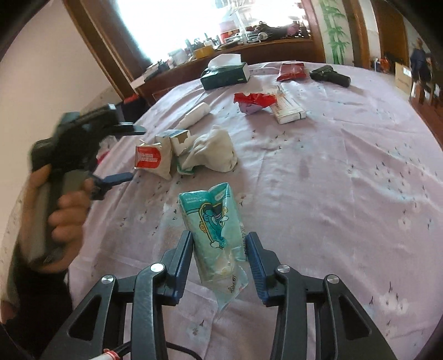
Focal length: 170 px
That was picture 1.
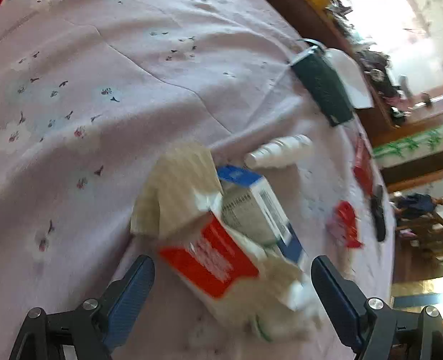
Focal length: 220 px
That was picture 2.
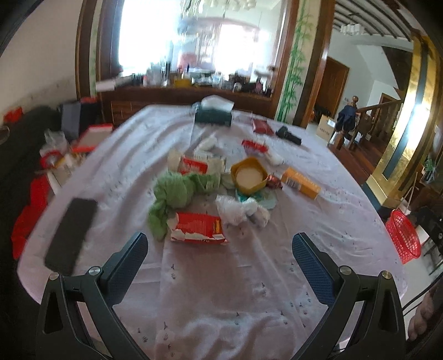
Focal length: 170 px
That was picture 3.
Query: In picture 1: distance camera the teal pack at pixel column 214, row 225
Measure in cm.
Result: 11 centimeters
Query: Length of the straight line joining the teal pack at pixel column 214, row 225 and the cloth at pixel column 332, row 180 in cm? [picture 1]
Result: 14 centimeters
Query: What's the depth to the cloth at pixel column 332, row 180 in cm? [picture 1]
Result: 16 centimeters
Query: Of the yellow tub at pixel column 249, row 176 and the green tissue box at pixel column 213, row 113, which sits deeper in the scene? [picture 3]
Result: The green tissue box
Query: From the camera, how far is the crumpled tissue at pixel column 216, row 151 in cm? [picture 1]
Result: 22 centimeters
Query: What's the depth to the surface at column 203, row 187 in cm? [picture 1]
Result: 23 centimeters
